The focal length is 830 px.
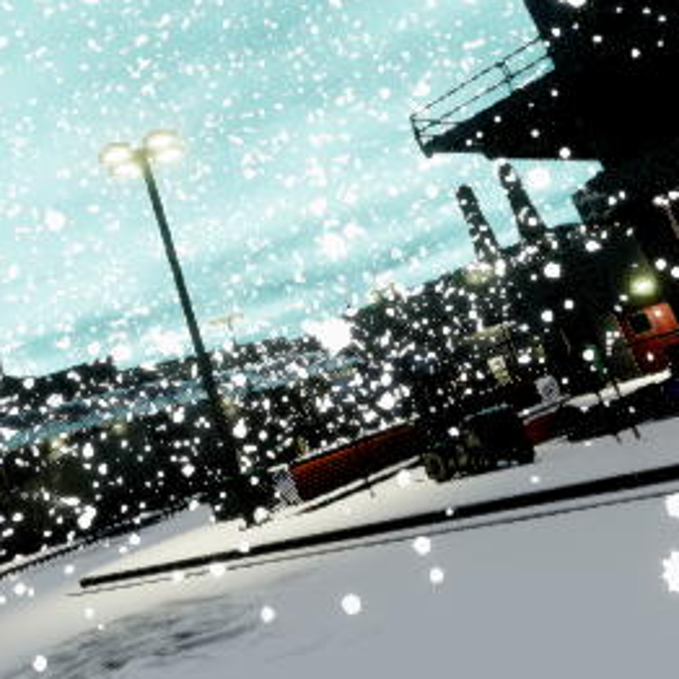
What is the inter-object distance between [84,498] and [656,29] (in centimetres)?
3300

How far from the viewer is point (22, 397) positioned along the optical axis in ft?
175

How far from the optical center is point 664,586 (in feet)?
25.5

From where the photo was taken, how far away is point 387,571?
1201cm

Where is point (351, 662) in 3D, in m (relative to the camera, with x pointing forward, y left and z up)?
(8.33, 0.00, -2.81)

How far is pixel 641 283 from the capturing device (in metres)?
31.0

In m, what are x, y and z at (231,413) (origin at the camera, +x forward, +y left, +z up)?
(73.62, 9.86, -5.79)

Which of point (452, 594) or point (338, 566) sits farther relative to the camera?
point (338, 566)

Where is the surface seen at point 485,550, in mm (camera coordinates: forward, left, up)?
(11390, -1683, -2465)

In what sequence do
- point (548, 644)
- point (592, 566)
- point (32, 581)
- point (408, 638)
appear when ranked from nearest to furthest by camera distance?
point (548, 644) < point (408, 638) < point (592, 566) < point (32, 581)

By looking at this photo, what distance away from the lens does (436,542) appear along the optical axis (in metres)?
12.9

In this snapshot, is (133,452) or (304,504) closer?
(304,504)

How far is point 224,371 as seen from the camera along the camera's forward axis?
7726cm

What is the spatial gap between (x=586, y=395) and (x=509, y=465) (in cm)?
1434

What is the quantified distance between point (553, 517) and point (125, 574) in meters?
11.4

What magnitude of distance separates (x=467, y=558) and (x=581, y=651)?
14.6ft

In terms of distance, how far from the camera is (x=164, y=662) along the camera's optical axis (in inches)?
421

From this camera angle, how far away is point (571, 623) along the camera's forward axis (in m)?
7.56

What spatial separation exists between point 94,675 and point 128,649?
995 millimetres

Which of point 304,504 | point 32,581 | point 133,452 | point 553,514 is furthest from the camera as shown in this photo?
point 133,452

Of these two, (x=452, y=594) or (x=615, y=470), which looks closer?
(x=452, y=594)

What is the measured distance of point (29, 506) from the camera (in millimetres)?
44452

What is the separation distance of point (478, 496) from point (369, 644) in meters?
5.49
